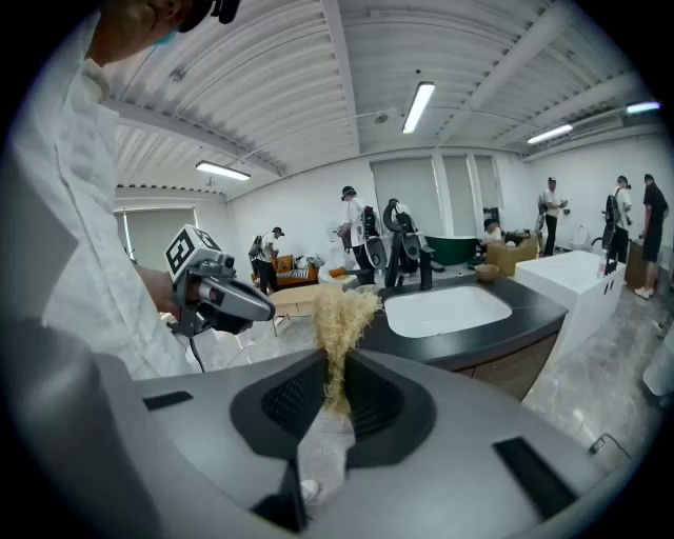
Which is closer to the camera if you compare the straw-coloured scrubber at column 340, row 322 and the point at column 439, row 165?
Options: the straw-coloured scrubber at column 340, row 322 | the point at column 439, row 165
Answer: the straw-coloured scrubber at column 340, row 322
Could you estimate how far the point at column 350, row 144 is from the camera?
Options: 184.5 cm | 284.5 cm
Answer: 284.5 cm
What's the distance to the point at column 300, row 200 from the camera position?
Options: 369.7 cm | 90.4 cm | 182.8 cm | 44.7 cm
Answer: 369.7 cm
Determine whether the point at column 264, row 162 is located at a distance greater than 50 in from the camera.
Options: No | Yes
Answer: Yes
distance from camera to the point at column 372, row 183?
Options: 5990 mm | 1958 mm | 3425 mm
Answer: 3425 mm
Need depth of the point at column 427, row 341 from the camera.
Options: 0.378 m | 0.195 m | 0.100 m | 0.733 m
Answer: 0.378 m
